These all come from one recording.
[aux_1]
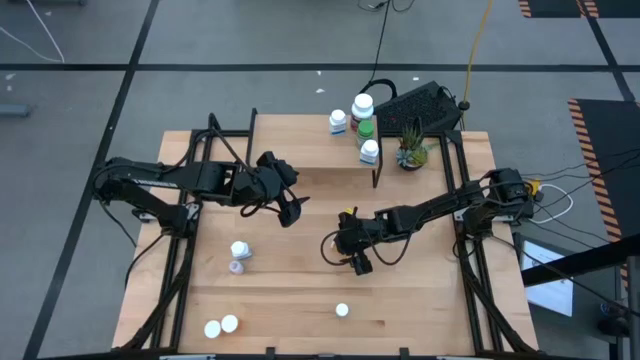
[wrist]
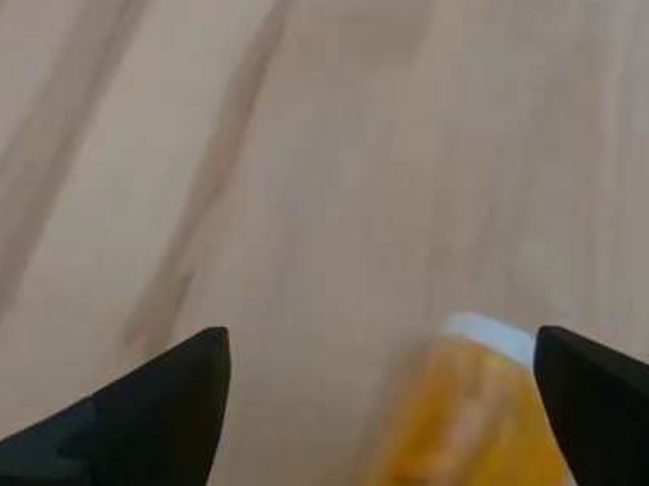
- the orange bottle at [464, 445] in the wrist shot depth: 6.0 in
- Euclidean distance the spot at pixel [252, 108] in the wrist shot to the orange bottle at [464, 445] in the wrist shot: 4.8 in
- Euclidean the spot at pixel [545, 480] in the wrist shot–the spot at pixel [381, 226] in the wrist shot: 3.3 in
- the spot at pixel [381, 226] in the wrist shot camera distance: 6.7 in
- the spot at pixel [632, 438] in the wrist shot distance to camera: 3.0 in
